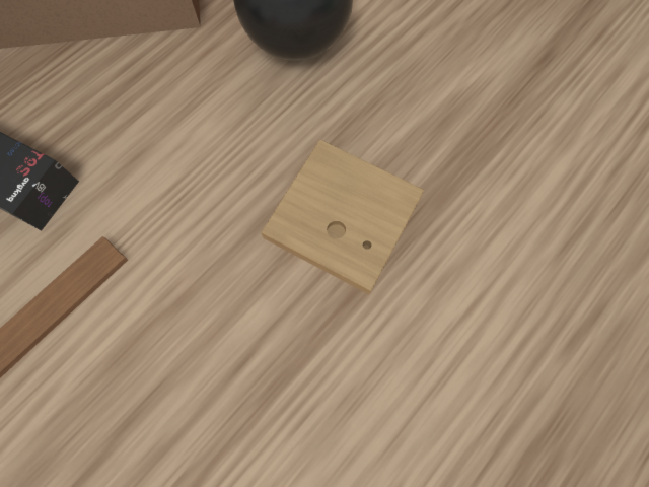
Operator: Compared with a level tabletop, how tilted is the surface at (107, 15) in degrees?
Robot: 90°
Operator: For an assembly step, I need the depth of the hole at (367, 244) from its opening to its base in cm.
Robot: 0.8 centimeters
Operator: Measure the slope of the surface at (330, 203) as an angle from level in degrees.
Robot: 0°
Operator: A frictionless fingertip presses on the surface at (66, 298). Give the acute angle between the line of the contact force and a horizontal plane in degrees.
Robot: 90°
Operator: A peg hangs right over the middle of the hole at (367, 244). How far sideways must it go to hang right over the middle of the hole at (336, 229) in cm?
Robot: 1.9 centimeters
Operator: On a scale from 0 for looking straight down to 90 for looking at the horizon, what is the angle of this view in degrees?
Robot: 19°
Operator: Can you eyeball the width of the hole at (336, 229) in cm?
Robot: 1.1 centimeters
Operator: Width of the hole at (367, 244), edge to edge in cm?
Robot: 0.5 centimeters
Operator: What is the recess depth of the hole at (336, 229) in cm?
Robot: 0.6 centimeters
